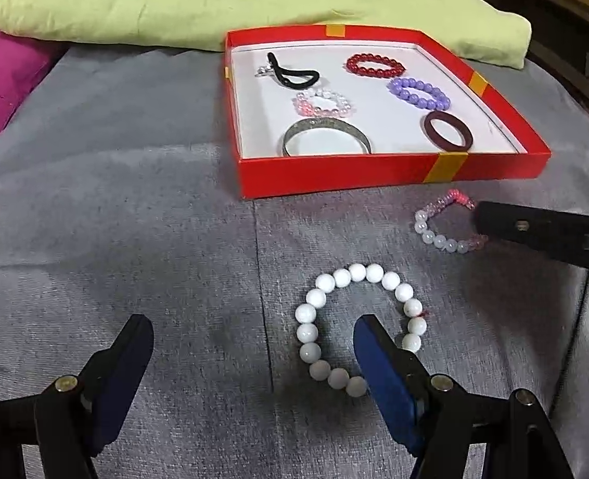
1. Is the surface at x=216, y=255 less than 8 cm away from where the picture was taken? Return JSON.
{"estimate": false}
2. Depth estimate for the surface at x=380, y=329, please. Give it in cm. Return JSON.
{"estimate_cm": 10.5}
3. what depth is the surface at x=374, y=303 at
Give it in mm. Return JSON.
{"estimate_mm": 156}
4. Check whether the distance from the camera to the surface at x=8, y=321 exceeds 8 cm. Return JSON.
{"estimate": true}
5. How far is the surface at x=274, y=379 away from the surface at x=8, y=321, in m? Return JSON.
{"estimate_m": 0.163}
